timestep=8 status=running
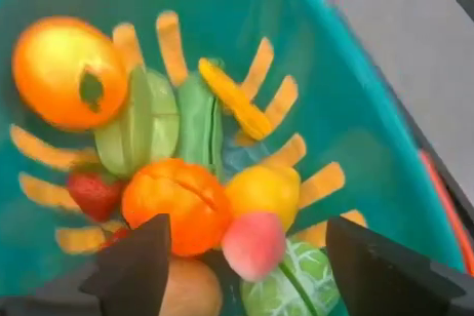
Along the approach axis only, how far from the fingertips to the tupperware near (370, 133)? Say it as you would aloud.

Two inches

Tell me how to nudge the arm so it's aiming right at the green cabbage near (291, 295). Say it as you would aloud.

One inch to the right, two inches down

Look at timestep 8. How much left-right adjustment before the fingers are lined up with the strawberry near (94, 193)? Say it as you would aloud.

Three inches to the left

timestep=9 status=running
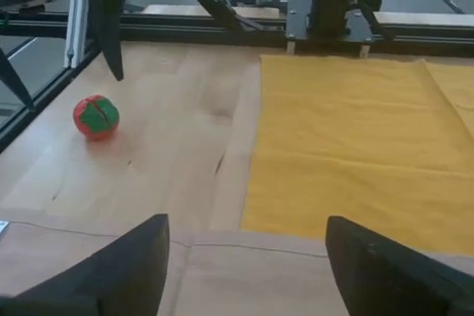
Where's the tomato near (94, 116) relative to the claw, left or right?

Left

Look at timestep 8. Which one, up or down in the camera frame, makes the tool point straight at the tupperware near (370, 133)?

Up

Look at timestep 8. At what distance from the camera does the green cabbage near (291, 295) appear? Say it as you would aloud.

Seven inches

